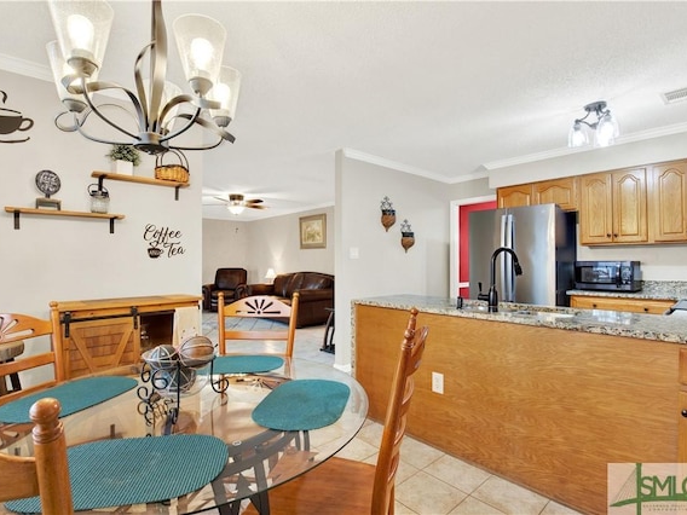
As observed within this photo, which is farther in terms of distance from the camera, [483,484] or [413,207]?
[413,207]

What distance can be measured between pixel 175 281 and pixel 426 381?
6.67 feet

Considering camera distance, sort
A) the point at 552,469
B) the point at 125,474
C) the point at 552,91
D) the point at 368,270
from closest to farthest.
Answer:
the point at 125,474
the point at 552,469
the point at 552,91
the point at 368,270

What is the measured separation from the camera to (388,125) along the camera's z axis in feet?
10.5

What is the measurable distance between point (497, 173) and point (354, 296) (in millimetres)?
2323

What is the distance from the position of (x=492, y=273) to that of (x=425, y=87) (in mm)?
1397

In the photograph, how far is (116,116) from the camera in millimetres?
2591

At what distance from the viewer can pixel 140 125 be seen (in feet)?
4.74

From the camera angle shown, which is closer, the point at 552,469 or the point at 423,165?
the point at 552,469

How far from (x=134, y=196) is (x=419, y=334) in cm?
251

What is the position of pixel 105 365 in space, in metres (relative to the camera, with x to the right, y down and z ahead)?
(-1.46, 0.67, 2.21)

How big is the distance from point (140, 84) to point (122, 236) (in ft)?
5.20

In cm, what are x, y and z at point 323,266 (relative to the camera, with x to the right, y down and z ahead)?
(-42, 19, 756)

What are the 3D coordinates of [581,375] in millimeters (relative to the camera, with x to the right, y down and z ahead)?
(1133, 563, 1704)

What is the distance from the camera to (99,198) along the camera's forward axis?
2.45m

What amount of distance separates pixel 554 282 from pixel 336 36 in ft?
9.86

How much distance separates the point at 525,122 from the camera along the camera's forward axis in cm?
313

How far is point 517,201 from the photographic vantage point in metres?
4.23

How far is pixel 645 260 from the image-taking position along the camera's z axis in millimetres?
3602

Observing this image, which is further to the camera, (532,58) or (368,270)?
(368,270)

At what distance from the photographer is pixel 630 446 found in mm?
1564

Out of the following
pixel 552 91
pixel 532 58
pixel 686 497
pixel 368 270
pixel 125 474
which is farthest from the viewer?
pixel 368 270

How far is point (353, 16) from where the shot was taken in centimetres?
179
